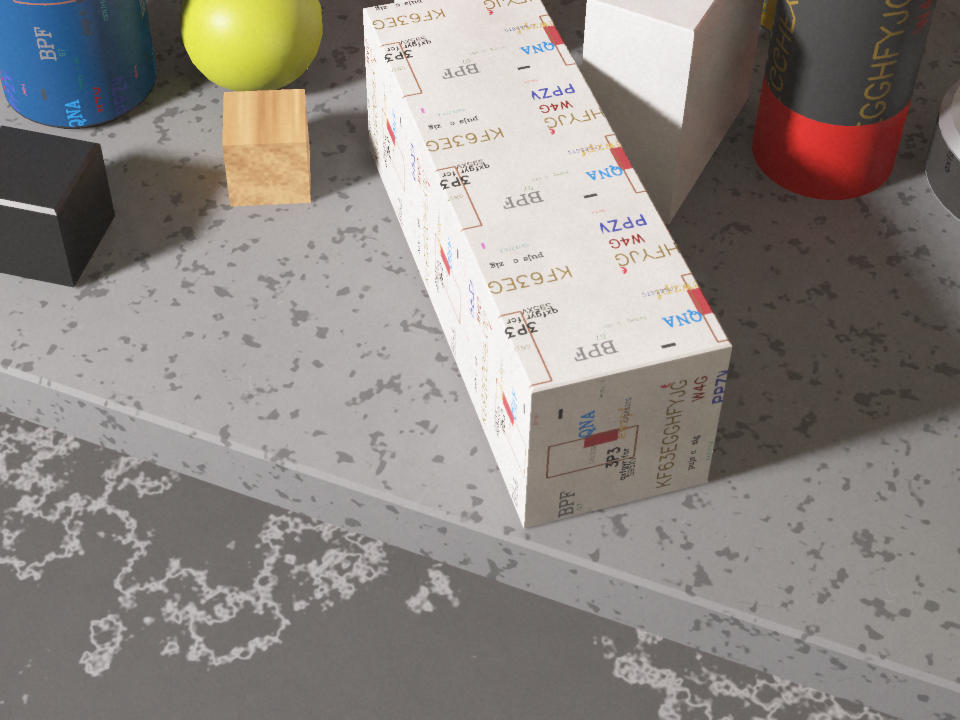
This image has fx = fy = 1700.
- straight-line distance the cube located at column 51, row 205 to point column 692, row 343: 25 cm
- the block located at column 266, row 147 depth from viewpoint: 67 cm
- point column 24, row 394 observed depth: 64 cm
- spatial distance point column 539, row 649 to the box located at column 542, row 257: 109 cm
